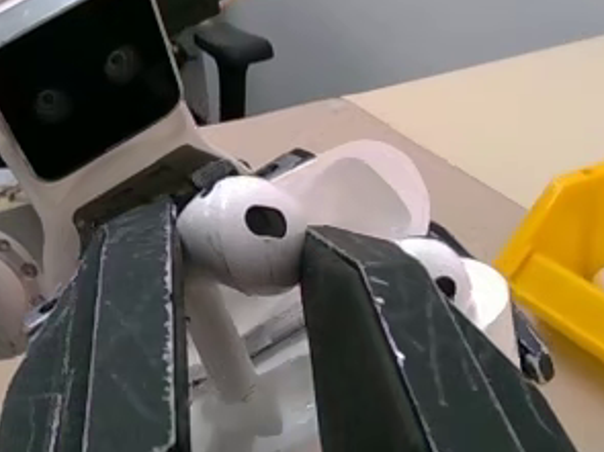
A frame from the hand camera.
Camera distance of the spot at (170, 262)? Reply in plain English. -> About 79 mm from the camera.
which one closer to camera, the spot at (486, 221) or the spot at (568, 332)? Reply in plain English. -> Closer: the spot at (568, 332)
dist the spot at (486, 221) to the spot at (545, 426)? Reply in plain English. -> Approximately 486 mm.
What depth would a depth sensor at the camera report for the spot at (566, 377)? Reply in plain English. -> The spot at (566, 377) sits about 403 mm away.
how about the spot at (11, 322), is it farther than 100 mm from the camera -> Yes
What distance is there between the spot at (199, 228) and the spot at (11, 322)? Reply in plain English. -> I'd say 183 mm.
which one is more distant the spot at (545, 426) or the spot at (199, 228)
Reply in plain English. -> The more distant is the spot at (199, 228).
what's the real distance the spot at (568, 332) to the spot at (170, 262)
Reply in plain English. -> Somewhere around 366 mm.
